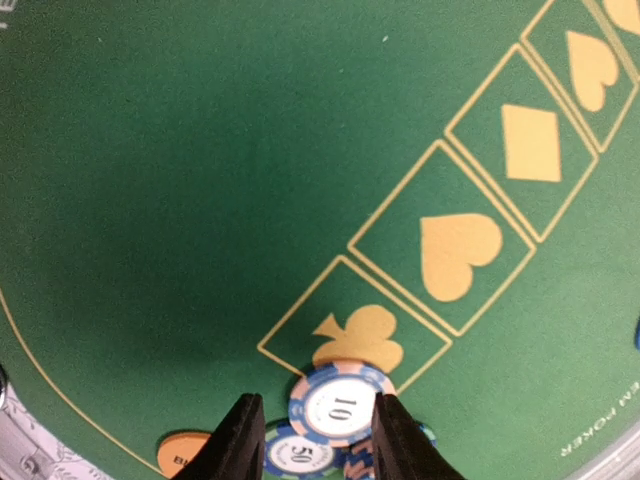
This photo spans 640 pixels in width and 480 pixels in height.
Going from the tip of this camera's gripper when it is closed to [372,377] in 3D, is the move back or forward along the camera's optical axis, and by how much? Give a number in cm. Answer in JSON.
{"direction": "forward", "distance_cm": 1.9}

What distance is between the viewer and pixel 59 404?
0.113m

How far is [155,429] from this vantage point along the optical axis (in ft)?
0.387

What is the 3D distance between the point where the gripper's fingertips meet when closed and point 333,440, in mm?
37

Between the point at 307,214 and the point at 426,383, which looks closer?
the point at 307,214

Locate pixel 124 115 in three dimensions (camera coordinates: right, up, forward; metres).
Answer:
(-0.057, 0.036, 0.085)

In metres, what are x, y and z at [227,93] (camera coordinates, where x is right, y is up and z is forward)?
(-0.025, 0.039, 0.086)

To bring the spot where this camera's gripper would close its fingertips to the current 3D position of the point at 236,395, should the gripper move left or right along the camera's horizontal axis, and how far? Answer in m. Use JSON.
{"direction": "left", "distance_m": 0.030}

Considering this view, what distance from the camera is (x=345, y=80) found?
8.7 centimetres

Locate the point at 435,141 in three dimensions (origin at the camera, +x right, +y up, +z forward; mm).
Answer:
(35, 28, 93)

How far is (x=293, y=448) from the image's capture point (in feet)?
0.400

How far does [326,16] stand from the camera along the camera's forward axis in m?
0.082

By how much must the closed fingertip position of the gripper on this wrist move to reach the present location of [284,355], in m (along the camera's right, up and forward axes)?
(-0.011, 0.012, 0.016)

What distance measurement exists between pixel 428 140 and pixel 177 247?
3.19 inches

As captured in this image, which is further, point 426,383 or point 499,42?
point 426,383

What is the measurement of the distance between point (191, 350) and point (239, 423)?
4.2 cm

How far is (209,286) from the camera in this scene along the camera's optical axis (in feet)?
0.333

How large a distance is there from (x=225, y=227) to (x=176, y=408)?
0.078 m

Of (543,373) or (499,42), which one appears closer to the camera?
(499,42)

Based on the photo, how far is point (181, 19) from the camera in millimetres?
79

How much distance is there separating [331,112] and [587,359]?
6.54 inches

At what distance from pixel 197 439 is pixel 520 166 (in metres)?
0.158

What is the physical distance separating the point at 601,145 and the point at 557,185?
0.029 meters

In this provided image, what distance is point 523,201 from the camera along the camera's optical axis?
0.100 meters

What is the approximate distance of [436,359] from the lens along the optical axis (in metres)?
0.115
